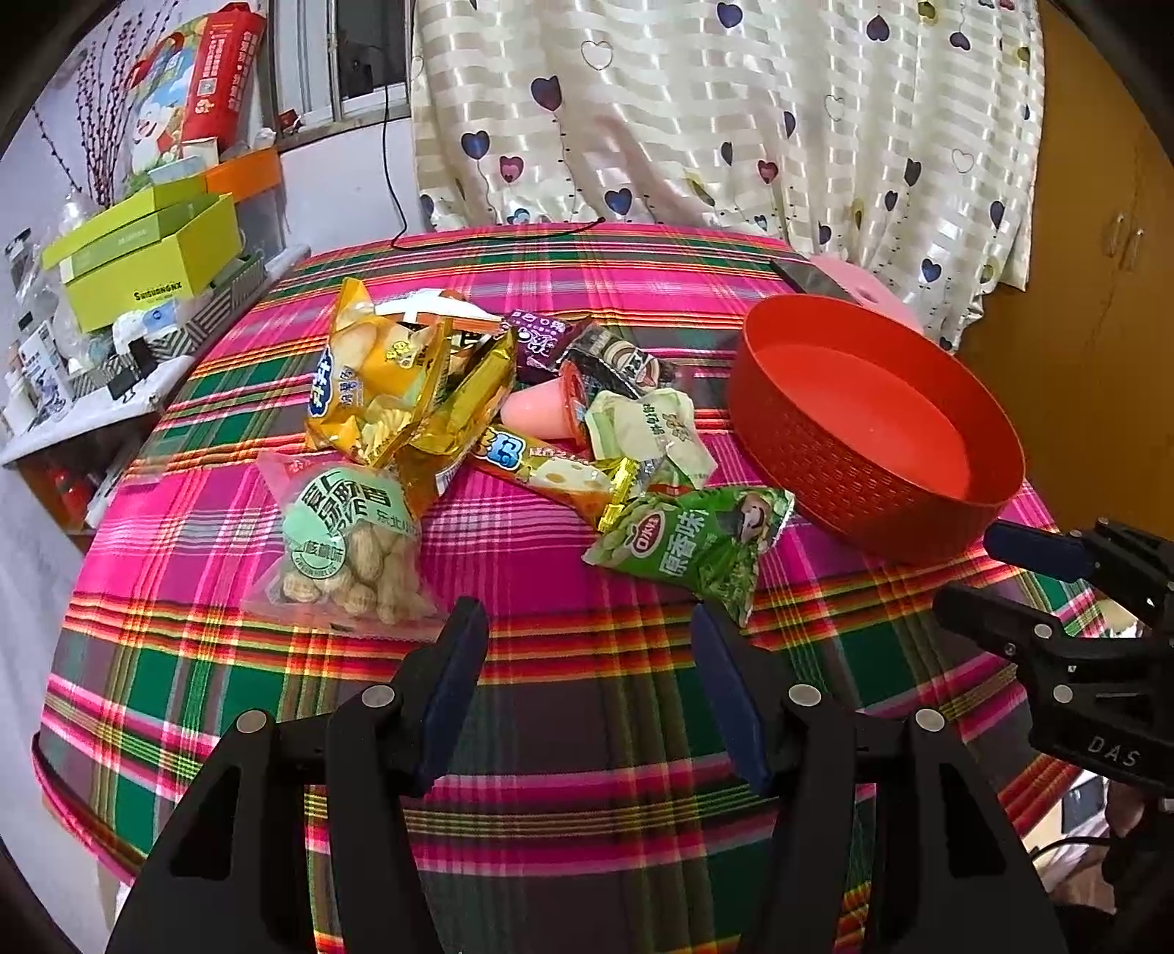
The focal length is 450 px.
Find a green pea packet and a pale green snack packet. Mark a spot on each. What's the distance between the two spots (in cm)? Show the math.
Green pea packet: at (703, 541), depth ≈ 17.7 cm
Pale green snack packet: at (650, 428), depth ≈ 23.3 cm
Difference in the image plane ≈ 5.5 cm
Depth difference = 23.3 − 17.7 = 5.6 cm
Total distance = √(difference in the image plane² + depth difference²) = √(5.5² + 5.6²) = 7.8 cm
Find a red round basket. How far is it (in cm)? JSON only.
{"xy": [890, 445], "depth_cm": 25.3}
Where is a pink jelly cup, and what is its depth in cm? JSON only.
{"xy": [552, 409], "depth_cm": 22.7}
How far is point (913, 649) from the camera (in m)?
0.167
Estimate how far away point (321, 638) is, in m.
0.169
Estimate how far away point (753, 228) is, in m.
0.643
